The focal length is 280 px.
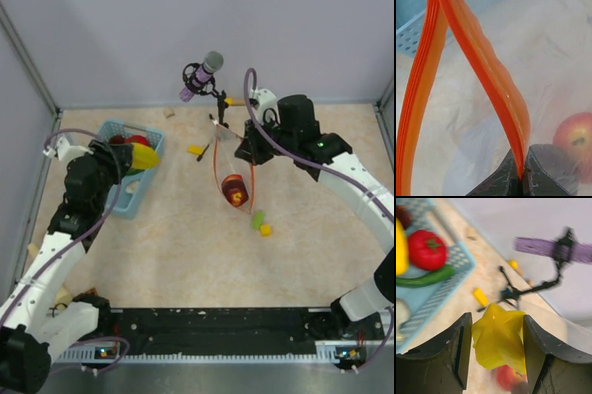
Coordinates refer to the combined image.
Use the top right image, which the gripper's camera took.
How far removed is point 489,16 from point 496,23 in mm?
17

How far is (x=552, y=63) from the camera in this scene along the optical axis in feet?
1.309

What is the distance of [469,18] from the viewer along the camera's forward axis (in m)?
0.116

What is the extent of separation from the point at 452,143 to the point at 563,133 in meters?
0.171

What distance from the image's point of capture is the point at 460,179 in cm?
42.1

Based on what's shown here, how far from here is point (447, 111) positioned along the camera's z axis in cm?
45.3

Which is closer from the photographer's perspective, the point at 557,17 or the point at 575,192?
the point at 575,192

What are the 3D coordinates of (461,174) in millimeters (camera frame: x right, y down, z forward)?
(-46, 113, 422)

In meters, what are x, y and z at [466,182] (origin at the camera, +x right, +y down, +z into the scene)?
(-0.039, 0.124, 0.416)

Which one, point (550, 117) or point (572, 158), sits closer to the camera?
point (572, 158)

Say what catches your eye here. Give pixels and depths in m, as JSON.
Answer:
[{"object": "zipper", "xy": [482, 69], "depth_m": 0.115}]

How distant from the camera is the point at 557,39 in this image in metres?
0.403

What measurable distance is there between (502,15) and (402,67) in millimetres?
194

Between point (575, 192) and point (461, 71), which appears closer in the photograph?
point (575, 192)

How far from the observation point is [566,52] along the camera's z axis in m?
0.393

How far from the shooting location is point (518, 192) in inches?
3.88

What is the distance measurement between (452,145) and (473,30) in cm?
34.1

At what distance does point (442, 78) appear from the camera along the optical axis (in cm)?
46.8
